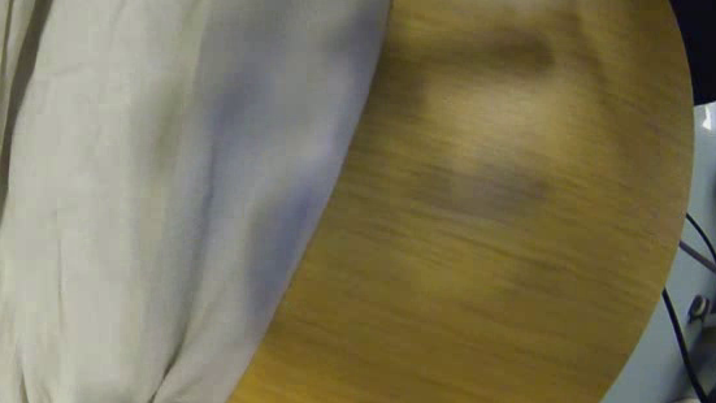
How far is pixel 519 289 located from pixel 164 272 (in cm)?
9.8

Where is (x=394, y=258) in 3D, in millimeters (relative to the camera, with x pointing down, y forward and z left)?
(15, 104, -10)

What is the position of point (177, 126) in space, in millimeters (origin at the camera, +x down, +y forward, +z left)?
(-25, 108, 50)

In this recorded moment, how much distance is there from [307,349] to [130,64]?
0.369 ft

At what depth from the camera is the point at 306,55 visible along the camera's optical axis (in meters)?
0.10

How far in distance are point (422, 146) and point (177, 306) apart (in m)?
0.08

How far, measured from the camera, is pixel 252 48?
3.88 inches

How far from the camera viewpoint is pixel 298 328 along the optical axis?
4.33 inches

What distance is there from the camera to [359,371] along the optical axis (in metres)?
0.11

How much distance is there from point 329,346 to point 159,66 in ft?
0.34

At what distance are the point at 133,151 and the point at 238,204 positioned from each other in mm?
41

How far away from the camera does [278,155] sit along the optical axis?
0.342ft

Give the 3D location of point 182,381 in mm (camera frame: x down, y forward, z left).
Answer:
(66, 112, 51)

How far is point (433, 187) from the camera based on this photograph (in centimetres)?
10.0

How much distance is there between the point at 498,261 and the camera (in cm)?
9.9

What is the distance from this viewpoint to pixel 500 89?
0.09 m

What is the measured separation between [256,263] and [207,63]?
6.3cm

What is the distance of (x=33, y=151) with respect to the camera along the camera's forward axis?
0.407 ft
